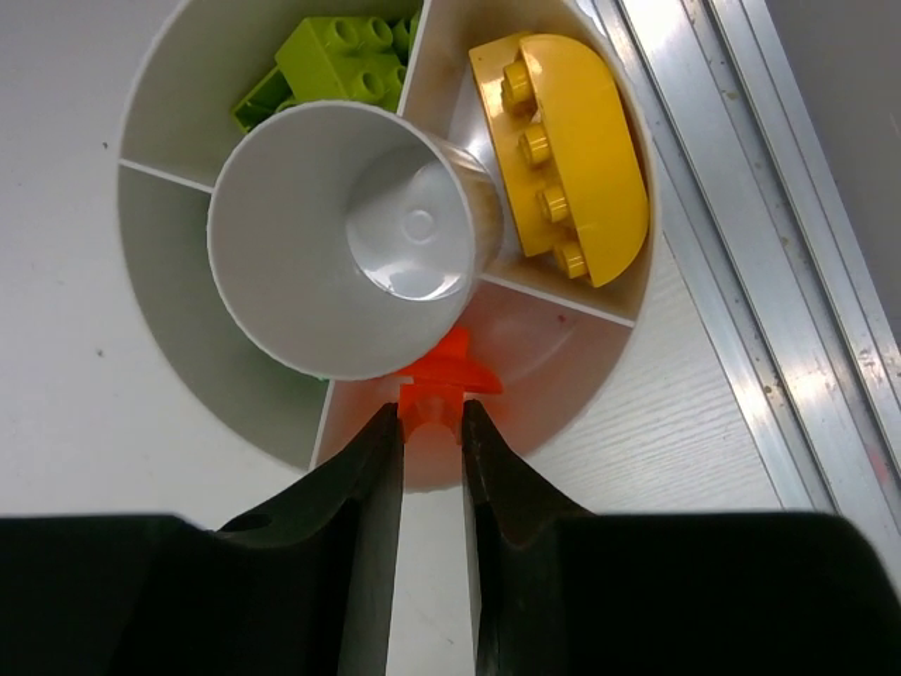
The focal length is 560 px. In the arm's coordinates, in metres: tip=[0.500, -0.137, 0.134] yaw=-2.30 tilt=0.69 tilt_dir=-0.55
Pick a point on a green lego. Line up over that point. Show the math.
Green lego: at (345, 58)
Where the gripper would land: (433, 413)
Offset right in the picture ≈ -0.030 m
Offset up in the picture ≈ 0.098 m
Picture right, in the arm's axes = (cos(yaw), sin(yaw)) = (cos(-2.30), sin(-2.30)) = (-0.666, -0.746)
Picture up, in the arm's axes = (-sin(yaw), cos(yaw)) = (0.746, -0.666)
Move = offset right × picture right + offset up × picture up = -0.030 × (-0.666, -0.746) + 0.098 × (0.746, -0.666) = (0.093, -0.043) m
Target = tip + move = (0.500, -0.137) + (0.093, -0.043) = (0.593, -0.180) m
Length of the move = √(0.093² + (-0.043)²) = 0.102 m
Lined up to begin with (within 0.02 m)? 0.102 ≥ 0.02, so no
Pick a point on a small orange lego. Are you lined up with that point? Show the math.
Small orange lego: at (446, 375)
Where the gripper would land: (433, 413)
Offset right in the picture ≈ 0.002 m
Offset up in the picture ≈ 0.007 m
Picture right, in the arm's axes = (cos(yaw), sin(yaw)) = (cos(-2.30), sin(-2.30)) = (-0.666, -0.746)
Picture up, in the arm's axes = (-sin(yaw), cos(yaw)) = (0.746, -0.666)
Move = offset right × picture right + offset up × picture up = 0.002 × (-0.666, -0.746) + 0.007 × (0.746, -0.666) = (0.004, -0.006) m
Target = tip + move = (0.500, -0.137) + (0.004, -0.006) = (0.504, -0.143) m
Length of the move = √(0.004² + (-0.006)²) = 0.007 m
Lined up (within 0.02 m)? 0.007 < 0.02, so yes
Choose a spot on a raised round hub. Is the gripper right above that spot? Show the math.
Raised round hub: at (354, 240)
Where the gripper would land: (433, 413)
Offset right in the picture ≈ -0.044 m
Offset up in the picture ≈ 0.044 m
Picture right, in the arm's axes = (cos(yaw), sin(yaw)) = (cos(-2.30), sin(-2.30)) = (-0.666, -0.746)
Picture up, in the arm's axes = (-sin(yaw), cos(yaw)) = (0.746, -0.666)
Move = offset right × picture right + offset up × picture up = -0.044 × (-0.666, -0.746) + 0.044 × (0.746, -0.666) = (0.062, 0.004) m
Target = tip + move = (0.500, -0.137) + (0.062, 0.004) = (0.562, -0.133) m
Length of the move = √(0.062² + 0.004²) = 0.062 m
Lined up (within 0.02 m)? 0.062 ≥ 0.02, so no
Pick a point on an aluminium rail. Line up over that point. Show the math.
Aluminium rail: at (760, 282)
Where the gripper would land: (433, 413)
Offset right in the picture ≈ 0.123 m
Offset up in the picture ≈ 0.025 m
Picture right, in the arm's axes = (cos(yaw), sin(yaw)) = (cos(-2.30), sin(-2.30)) = (-0.666, -0.746)
Picture up, in the arm's axes = (-sin(yaw), cos(yaw)) = (0.746, -0.666)
Move = offset right × picture right + offset up × picture up = 0.123 × (-0.666, -0.746) + 0.025 × (0.746, -0.666) = (-0.063, -0.108) m
Target = tip + move = (0.500, -0.137) + (-0.063, -0.108) = (0.437, -0.245) m
Length of the move = √((-0.063)² + (-0.108)²) = 0.125 m
Lined up to begin with (within 0.02 m)? 0.125 ≥ 0.02, so no
